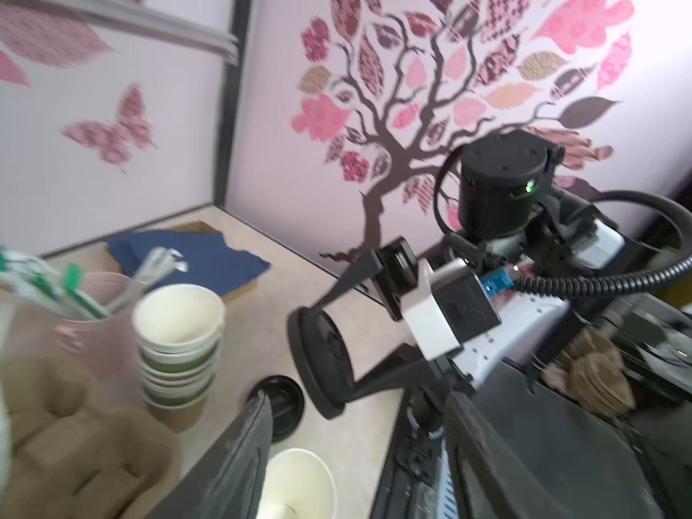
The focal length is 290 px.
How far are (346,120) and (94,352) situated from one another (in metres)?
0.652

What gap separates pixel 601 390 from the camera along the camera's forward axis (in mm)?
690

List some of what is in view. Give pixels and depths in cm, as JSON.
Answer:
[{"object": "lid", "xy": [321, 355], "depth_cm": 21.9}]

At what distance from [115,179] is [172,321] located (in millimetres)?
507

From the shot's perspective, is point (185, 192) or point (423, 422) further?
point (185, 192)

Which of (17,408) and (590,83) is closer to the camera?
(17,408)

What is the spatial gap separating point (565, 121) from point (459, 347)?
0.637 metres

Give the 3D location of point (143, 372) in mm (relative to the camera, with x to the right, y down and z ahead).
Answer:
(-225, 117, 335)

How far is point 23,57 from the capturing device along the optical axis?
46.0cm

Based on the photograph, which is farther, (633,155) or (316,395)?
(633,155)

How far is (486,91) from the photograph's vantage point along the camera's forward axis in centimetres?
60.0

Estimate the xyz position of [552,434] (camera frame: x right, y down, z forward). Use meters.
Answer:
(0.453, 0.357, 0.634)

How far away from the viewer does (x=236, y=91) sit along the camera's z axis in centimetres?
80.7

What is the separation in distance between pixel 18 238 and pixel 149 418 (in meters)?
0.528

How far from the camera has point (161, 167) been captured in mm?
770

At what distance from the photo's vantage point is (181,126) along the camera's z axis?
0.763 m

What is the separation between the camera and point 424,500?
17.86 inches

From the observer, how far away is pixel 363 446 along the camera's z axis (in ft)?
1.614
